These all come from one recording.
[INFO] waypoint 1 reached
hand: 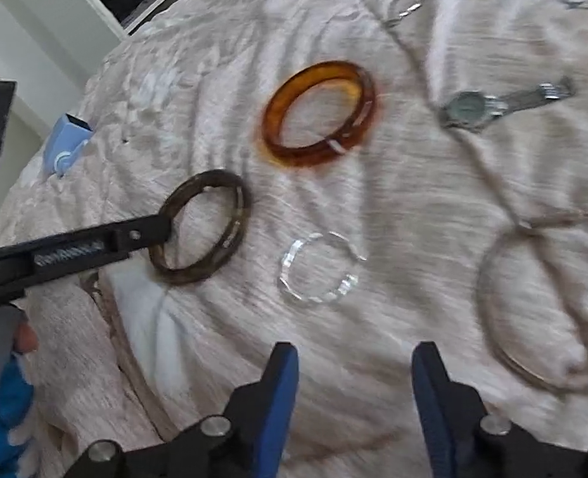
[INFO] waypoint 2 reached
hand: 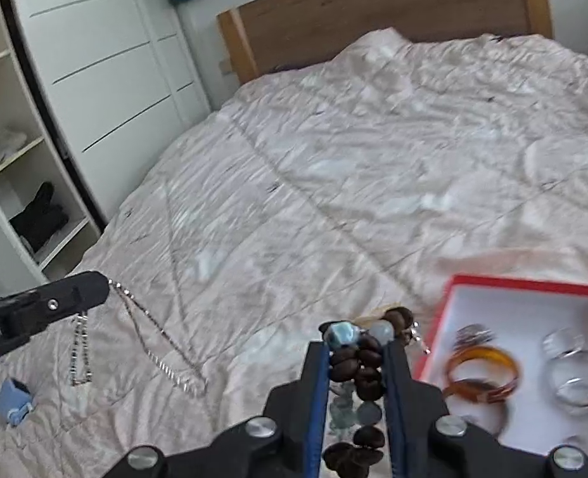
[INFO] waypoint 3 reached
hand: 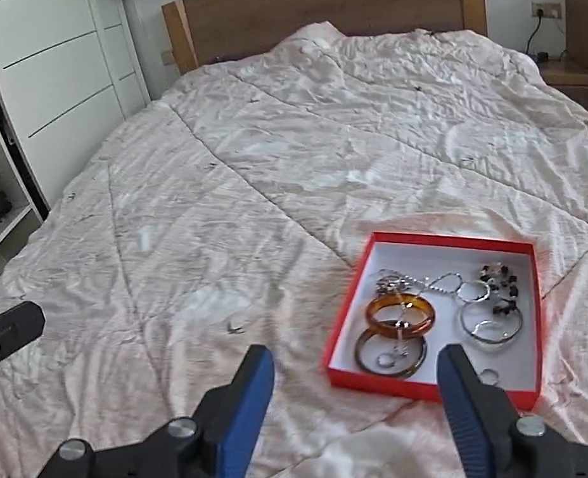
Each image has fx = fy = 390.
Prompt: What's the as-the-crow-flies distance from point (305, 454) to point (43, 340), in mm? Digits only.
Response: 482

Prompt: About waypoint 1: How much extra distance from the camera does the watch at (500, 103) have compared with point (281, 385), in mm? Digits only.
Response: 62

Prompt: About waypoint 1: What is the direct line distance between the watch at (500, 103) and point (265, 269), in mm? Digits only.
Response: 141

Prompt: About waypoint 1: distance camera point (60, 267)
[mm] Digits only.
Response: 147

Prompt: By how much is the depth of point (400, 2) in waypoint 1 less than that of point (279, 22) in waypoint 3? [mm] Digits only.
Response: 1427

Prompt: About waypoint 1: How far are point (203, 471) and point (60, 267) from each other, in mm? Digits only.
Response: 123

